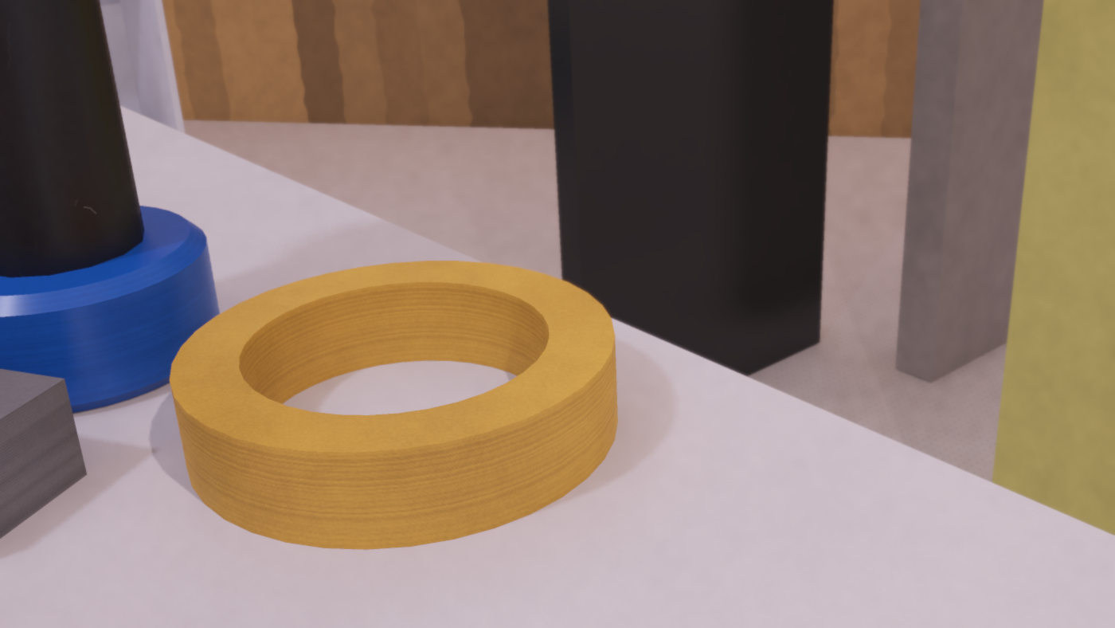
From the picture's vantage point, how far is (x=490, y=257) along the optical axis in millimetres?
2857

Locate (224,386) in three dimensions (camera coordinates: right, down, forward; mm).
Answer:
(-77, 17, 287)

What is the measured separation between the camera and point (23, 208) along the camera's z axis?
32.0 centimetres

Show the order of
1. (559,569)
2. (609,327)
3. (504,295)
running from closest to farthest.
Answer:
(559,569), (609,327), (504,295)

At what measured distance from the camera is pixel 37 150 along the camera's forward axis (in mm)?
316

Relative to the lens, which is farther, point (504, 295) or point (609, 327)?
point (504, 295)

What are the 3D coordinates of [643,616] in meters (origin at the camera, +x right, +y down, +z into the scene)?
(0.017, 0.059, 0.240)

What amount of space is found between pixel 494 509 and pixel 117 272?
5.12 inches

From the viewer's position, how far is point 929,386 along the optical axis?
7.136 ft

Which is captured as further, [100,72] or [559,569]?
[100,72]

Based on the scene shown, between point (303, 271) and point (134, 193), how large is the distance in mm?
82

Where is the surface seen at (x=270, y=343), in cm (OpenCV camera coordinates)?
(-7.5, 0.8, 32.1)

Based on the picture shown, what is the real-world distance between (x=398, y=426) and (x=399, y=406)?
61 mm

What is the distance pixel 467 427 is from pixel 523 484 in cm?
1.9

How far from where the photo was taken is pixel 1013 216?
219.6 centimetres

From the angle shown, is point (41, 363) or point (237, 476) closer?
point (237, 476)

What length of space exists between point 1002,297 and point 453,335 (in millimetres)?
2086

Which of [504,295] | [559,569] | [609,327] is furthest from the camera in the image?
[504,295]

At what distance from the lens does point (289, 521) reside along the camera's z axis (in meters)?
0.266

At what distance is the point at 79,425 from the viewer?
0.324 m

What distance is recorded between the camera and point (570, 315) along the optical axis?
1.030ft

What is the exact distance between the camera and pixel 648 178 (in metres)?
1.934

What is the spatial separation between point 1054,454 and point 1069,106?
0.404m
